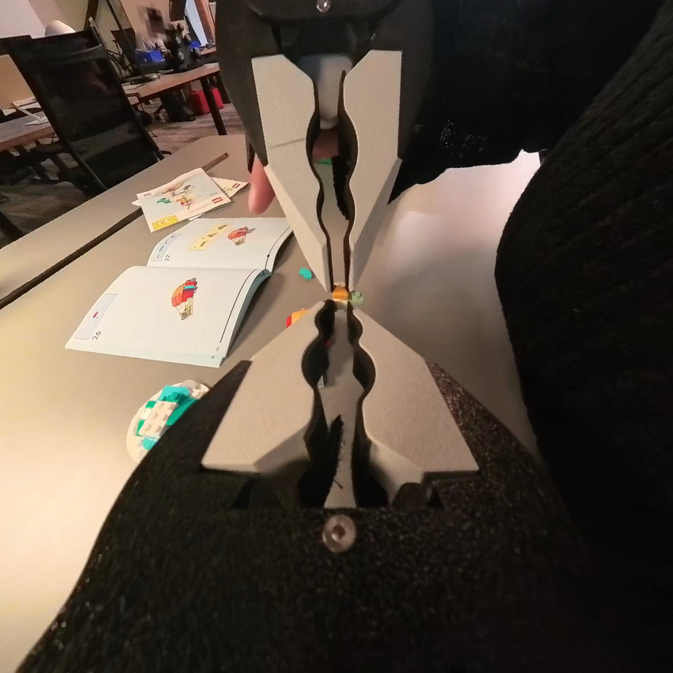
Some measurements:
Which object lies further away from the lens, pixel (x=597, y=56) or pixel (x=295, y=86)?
Pixel (x=597, y=56).
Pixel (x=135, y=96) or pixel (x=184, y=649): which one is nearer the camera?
Pixel (x=184, y=649).
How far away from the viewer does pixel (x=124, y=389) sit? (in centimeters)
23.7 cm.
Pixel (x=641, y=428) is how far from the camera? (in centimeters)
9.8 cm.
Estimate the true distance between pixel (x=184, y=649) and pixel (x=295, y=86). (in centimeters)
17.1 cm.
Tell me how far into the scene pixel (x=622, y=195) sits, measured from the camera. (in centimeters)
11.2 cm.
